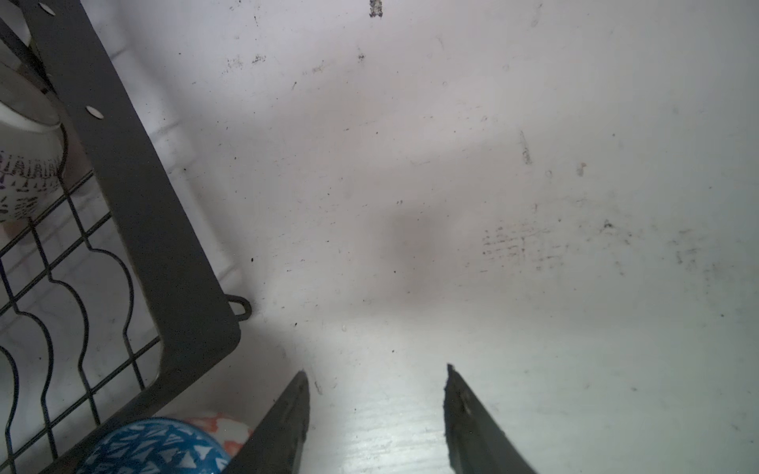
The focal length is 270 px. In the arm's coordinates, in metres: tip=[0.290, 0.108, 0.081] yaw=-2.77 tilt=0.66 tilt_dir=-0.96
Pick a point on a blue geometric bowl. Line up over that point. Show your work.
Blue geometric bowl: at (154, 445)
Going straight down, the gripper lands at: (396, 341)
Offset right in the picture ≈ -0.103 m
Offset up in the picture ≈ -0.033 m
Picture right, in the arm's axes = (cos(yaw), sin(yaw)) = (cos(-2.77), sin(-2.77)) = (-0.932, -0.363)
Picture up, in the arm's axes = (-sin(yaw), cos(yaw)) = (0.363, -0.932)
Move = offset right × picture right + offset up × picture up = -0.103 × (-0.932, -0.363) + (-0.033) × (0.363, -0.932) = (0.084, 0.068) m
Target = tip + move = (0.290, 0.108) + (0.084, 0.068) = (0.374, 0.176) m
Length of the move = √(0.084² + 0.068²) = 0.108 m
Already lined up (within 0.02 m)? 0.108 ≥ 0.02, so no
